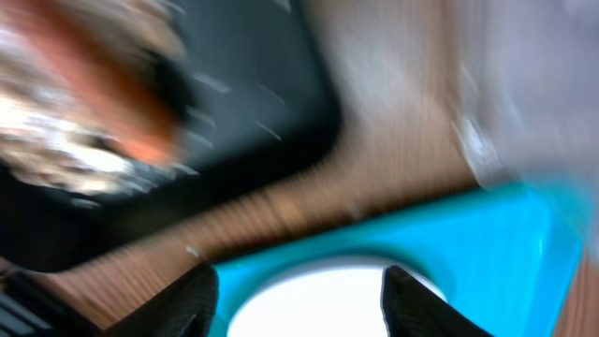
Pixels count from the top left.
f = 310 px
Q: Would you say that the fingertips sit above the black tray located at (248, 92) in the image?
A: No.
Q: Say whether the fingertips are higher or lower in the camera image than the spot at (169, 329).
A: The fingertips are higher in the camera image.
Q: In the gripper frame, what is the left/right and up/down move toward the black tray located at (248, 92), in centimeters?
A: You'd move 2.5 cm to the left and 4.0 cm up.
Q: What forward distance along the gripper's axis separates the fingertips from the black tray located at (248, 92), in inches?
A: 3.2 in.
